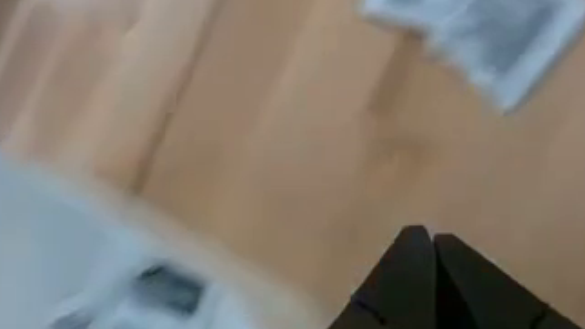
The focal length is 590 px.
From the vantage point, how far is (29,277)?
31.5 centimetres

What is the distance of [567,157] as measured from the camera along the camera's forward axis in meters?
0.227

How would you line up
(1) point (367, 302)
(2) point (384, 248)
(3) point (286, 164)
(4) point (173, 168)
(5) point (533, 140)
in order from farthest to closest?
(4) point (173, 168) → (3) point (286, 164) → (2) point (384, 248) → (5) point (533, 140) → (1) point (367, 302)

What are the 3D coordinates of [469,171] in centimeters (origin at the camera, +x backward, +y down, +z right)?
(-24.2, 0.3, 7.5)

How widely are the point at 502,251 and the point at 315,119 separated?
0.333 ft

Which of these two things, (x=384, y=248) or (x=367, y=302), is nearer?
(x=367, y=302)

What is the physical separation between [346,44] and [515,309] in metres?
0.210

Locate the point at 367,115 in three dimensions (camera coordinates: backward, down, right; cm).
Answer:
(-26.1, -2.2, 3.4)

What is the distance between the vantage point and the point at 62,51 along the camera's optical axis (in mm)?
328

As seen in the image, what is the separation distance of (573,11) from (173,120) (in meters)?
0.191

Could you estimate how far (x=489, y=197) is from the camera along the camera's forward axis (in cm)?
23.8

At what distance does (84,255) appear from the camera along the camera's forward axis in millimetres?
304

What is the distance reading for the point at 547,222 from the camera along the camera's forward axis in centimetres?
22.8

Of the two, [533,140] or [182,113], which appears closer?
[533,140]

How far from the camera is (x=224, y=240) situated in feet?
0.927

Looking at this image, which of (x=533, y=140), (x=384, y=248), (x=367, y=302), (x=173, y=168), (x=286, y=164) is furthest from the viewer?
(x=173, y=168)

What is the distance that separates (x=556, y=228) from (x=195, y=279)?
16.3cm

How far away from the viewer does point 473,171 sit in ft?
0.791

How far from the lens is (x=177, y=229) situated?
292mm

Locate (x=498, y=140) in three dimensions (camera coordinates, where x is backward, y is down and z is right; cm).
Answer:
(-23.8, -1.0, 8.7)

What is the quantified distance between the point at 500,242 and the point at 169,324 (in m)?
0.155

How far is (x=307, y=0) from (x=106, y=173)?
132 millimetres

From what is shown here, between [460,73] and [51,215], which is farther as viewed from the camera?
[51,215]
